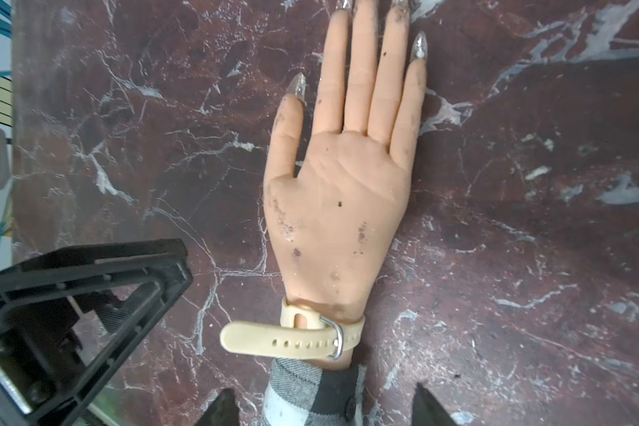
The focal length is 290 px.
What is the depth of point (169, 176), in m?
0.28
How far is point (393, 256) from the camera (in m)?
0.19
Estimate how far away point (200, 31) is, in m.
0.25
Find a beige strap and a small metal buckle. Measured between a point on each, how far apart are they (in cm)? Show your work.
Beige strap: at (246, 338), depth ≈ 13.7 cm
Small metal buckle: at (339, 349), depth ≈ 15.9 cm
Offset across the image ≈ 4.6 cm
Depth offset = 15.9 - 13.7 = 2.2 cm
Straight-line distance = sqrt(offset across the image^2 + depth offset^2) = sqrt(4.6^2 + 2.2^2) = 5.1 cm
